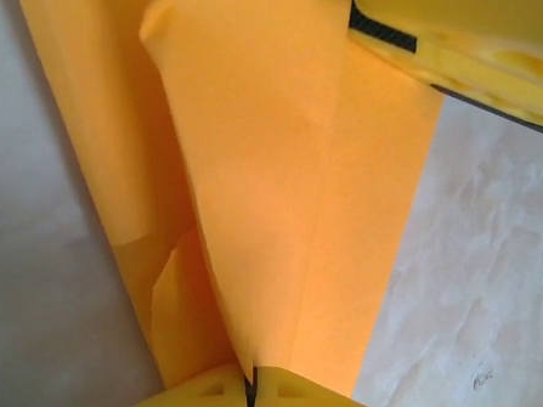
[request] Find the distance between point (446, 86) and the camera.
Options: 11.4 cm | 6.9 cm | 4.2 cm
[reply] 11.4 cm
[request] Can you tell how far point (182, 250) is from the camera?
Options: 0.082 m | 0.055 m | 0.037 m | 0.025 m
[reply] 0.082 m
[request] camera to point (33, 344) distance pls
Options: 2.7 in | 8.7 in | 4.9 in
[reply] 2.7 in
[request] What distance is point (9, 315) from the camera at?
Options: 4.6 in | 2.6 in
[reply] 2.6 in
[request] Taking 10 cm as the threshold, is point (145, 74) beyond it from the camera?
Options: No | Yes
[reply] No
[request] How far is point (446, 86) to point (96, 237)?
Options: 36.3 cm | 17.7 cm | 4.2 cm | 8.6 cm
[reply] 8.6 cm
